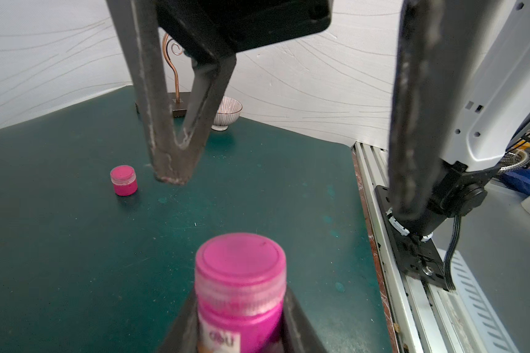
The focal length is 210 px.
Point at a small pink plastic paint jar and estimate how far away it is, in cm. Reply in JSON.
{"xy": [239, 260], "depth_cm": 7.2}
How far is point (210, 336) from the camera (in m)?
0.069
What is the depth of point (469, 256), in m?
0.345
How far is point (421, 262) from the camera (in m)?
0.311
